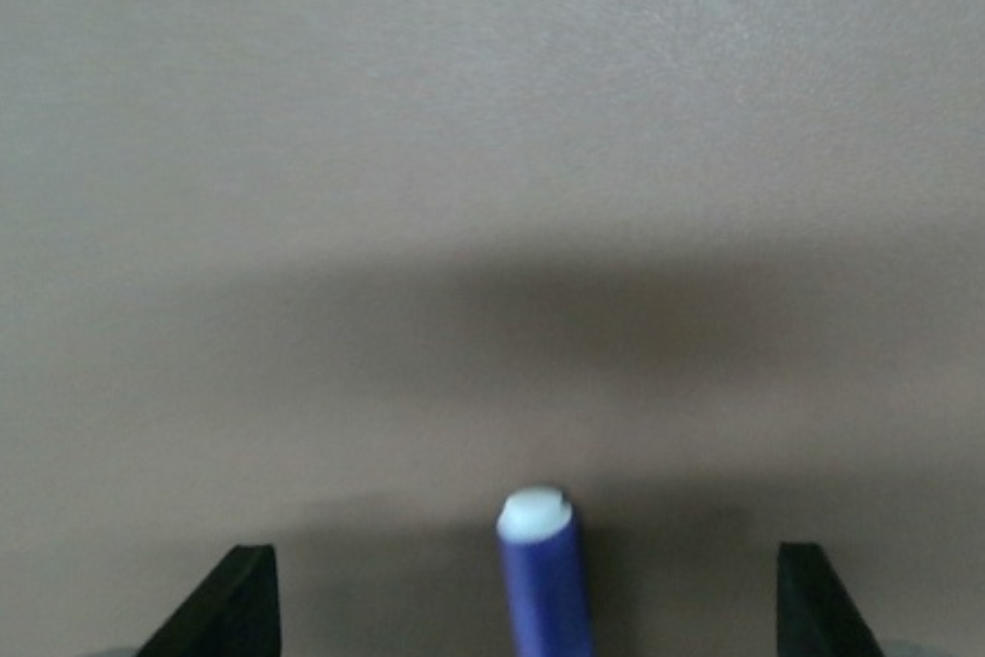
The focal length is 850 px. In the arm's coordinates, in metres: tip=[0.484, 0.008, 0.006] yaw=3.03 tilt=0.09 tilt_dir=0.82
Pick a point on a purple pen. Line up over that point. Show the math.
Purple pen: at (552, 629)
Going straight down, the gripper lands at: (529, 564)
Error right in the picture ~ 0.004 m
Error up in the picture ~ -0.012 m
Picture right, in the arm's axes = (cos(yaw), sin(yaw)) = (cos(3.03), sin(3.03)) = (-0.994, 0.111)
Picture up, in the arm's axes = (-sin(yaw), cos(yaw)) = (-0.111, -0.994)
Move = error right * picture right + error up * picture up = 0.004 * (-0.994, 0.111) + (-0.012) * (-0.111, -0.994) = (-0.003, 0.012) m
Target = tip + move = (0.484, 0.008) + (-0.003, 0.012) = (0.481, 0.020) m
Length of the move = sqrt((-0.003)**2 + 0.012**2) = 0.012 m
Lined up before the move (within 0.02 m)? 0.012 < 0.02, so yes
